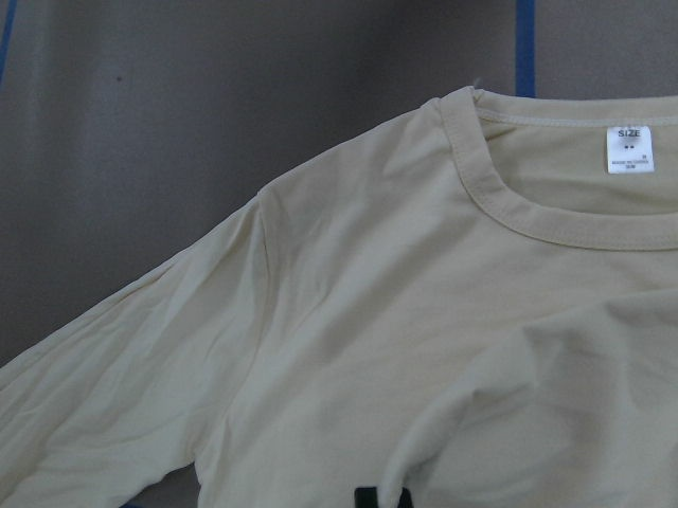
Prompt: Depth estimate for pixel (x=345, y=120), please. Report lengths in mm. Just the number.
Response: 299

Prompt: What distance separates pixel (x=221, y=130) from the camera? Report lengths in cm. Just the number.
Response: 32.2

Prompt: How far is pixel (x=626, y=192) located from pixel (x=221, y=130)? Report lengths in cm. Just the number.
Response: 24.0

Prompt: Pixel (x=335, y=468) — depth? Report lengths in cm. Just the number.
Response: 25.7

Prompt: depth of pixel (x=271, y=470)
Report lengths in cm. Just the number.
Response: 26.6

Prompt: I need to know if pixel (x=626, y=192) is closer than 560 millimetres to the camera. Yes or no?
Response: Yes

